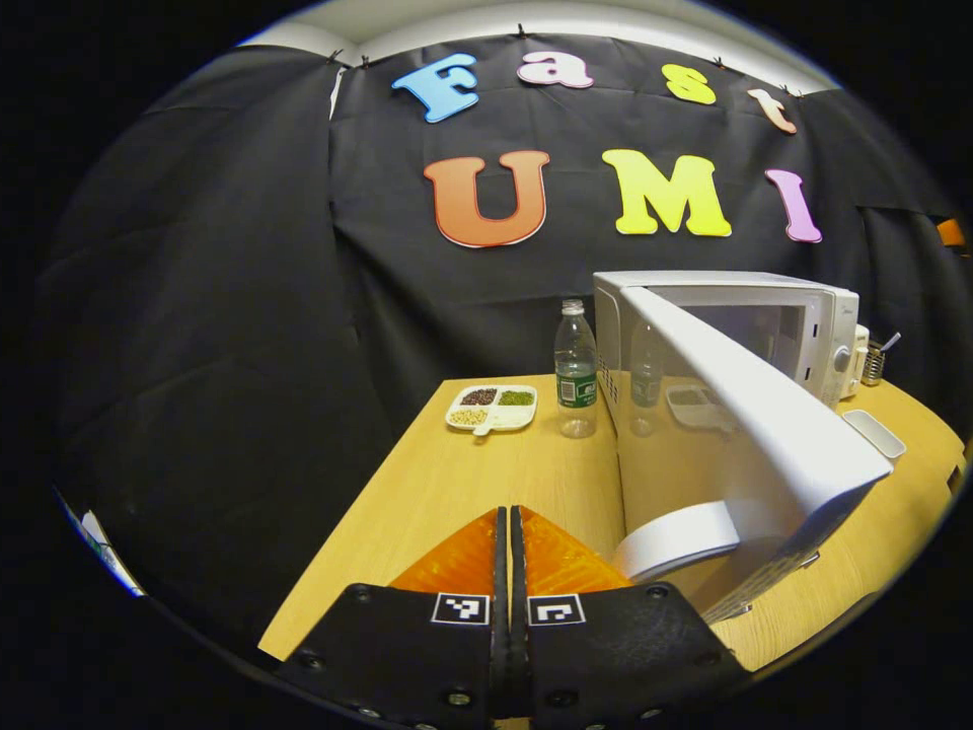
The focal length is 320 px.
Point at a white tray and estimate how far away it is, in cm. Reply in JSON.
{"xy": [509, 417], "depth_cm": 51.9}
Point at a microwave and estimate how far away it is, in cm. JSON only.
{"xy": [766, 338], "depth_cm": 41.0}
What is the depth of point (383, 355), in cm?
75.8
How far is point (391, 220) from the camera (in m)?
0.658
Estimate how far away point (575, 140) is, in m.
0.616
